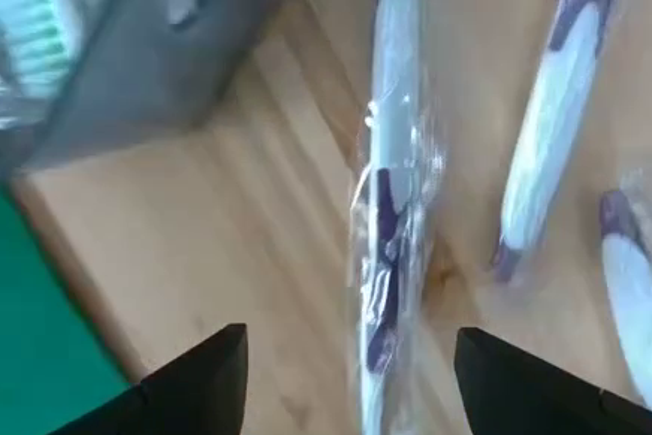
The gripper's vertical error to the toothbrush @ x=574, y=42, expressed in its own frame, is 7 centimeters up.
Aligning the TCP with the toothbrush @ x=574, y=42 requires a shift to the right.
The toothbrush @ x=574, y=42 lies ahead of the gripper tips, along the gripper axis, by 4 centimeters.
